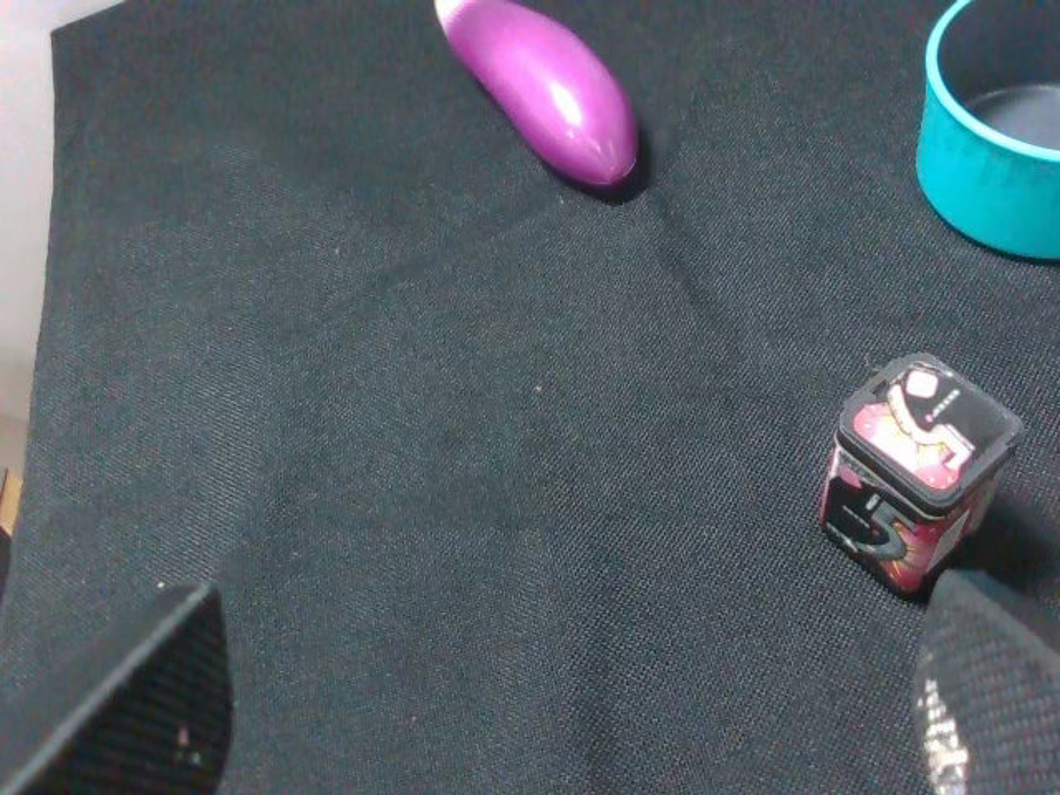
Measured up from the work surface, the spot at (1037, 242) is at 1.7 centimetres.
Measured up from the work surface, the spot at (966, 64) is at 3.3 centimetres.
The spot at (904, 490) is 7.2 centimetres above the work surface.
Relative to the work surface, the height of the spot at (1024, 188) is 4.5 centimetres.
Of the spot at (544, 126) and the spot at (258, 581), the spot at (258, 581) is lower.
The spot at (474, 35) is 3.4 centimetres above the work surface.
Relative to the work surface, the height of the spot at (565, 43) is 4.0 centimetres.
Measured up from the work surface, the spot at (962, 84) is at 2.5 centimetres.
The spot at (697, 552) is 0.0 centimetres above the work surface.
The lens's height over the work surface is 35.1 centimetres.
